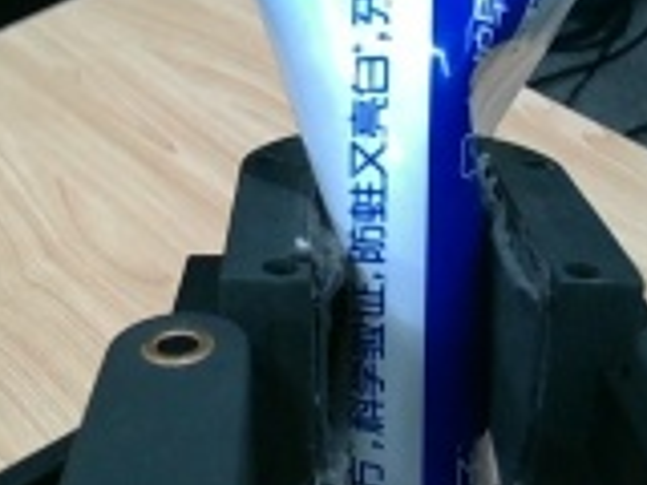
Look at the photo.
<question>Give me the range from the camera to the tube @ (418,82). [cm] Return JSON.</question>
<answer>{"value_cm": 8.2}</answer>
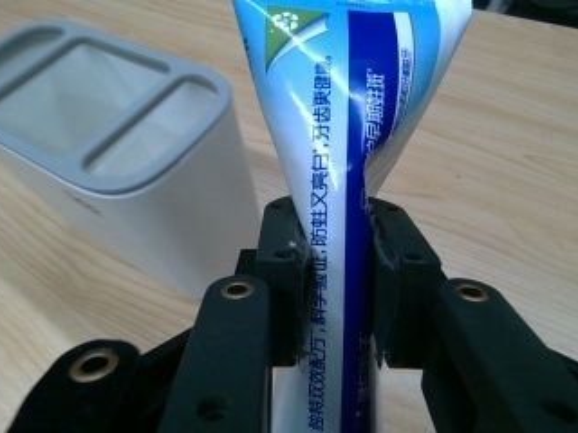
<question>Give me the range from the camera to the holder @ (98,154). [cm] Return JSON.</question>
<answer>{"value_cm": 15.8}</answer>
